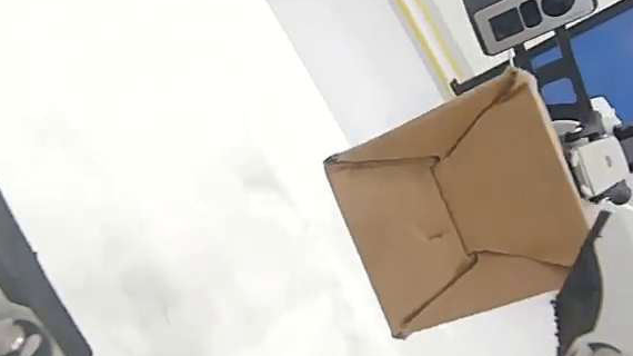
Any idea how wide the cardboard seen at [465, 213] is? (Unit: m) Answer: 0.08 m or so.
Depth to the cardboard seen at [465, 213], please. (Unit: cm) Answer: Close to 21 cm.
